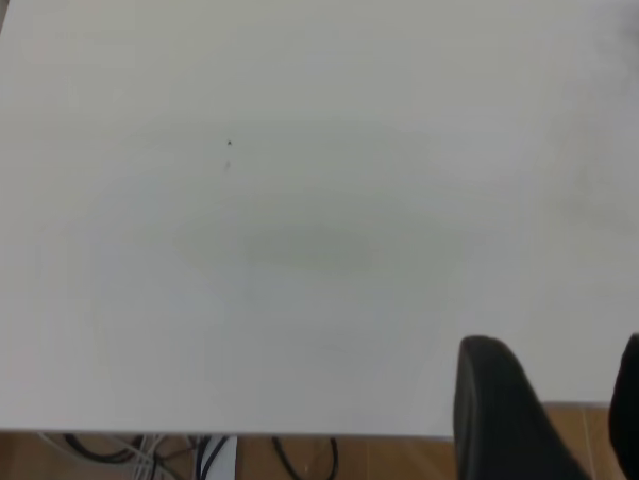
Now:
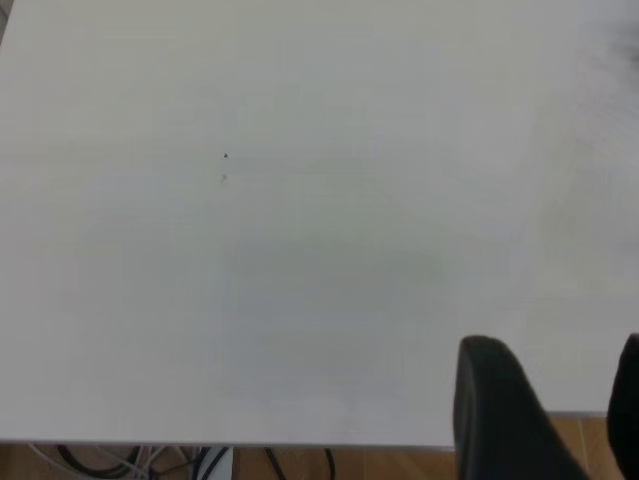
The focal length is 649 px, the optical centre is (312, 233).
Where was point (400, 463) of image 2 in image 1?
[403, 450]
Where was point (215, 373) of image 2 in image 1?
[215, 361]
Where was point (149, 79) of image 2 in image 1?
[150, 64]
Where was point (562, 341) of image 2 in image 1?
[566, 332]
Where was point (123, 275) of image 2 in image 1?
[124, 262]
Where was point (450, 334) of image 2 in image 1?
[452, 325]
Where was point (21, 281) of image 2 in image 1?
[22, 268]
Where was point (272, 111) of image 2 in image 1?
[275, 97]
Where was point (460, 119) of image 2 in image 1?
[466, 106]
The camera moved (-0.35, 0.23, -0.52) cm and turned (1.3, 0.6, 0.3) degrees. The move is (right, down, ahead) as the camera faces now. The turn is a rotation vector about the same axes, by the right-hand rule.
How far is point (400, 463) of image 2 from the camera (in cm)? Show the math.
Match in image 1: (403, 450)
Lens distortion: small
With the camera's turn undone = (403, 450) rotated by (-1.3, -0.6, -0.3) degrees = (398, 466)
Disparity in y = 466 - 463 = 3 px, too small to triangulate
Depth by eye ≈ 102.9 cm
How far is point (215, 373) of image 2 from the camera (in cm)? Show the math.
Match in image 1: (215, 361)
Lens distortion: small
With the camera's turn undone = (215, 361) rotated by (-1.3, -0.6, -0.3) degrees = (208, 377)
Disparity in x = 208 - 215 = -7 px, too small to triangulate
Depth by eye ≈ 47.2 cm
